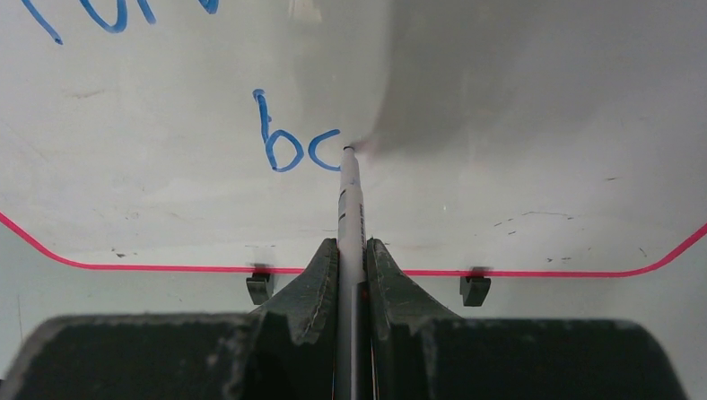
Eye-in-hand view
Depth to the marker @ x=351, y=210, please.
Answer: Maybe 14.5 cm.
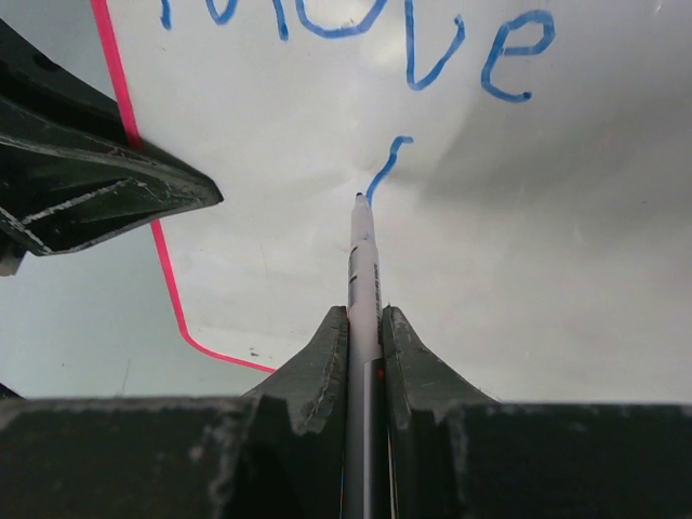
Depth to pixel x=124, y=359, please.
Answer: Maybe 37.6 cm.
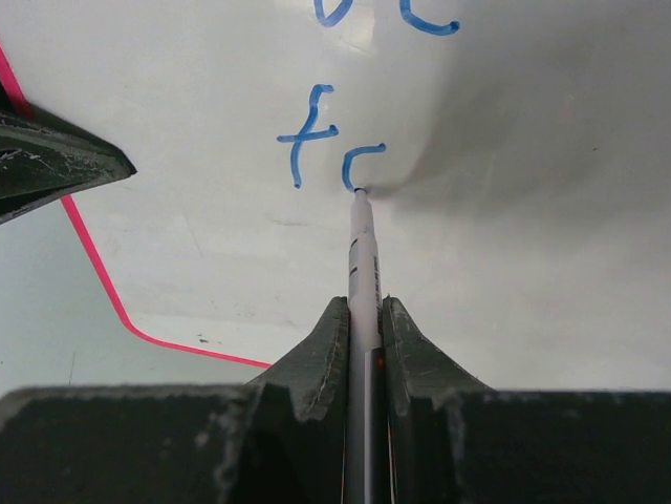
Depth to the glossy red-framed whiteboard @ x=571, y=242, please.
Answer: Maybe 17.9 cm.
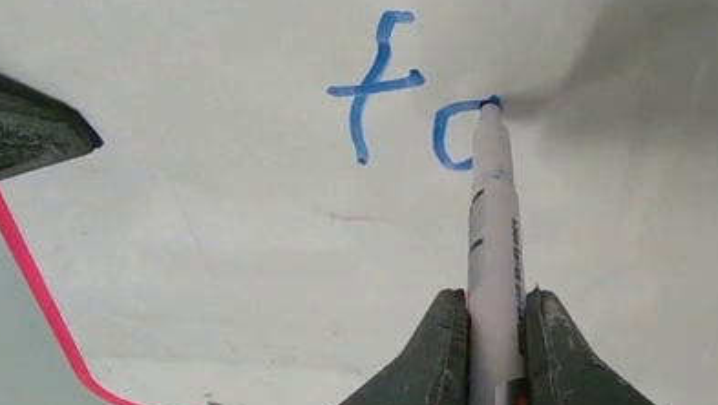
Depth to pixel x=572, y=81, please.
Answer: Maybe 16.9 cm.
